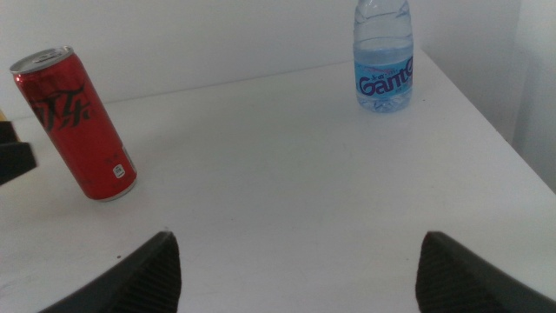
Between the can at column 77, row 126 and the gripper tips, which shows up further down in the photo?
the gripper tips
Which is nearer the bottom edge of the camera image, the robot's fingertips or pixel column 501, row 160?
the robot's fingertips
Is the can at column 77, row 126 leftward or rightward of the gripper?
left
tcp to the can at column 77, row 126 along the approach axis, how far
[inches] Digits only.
9.9
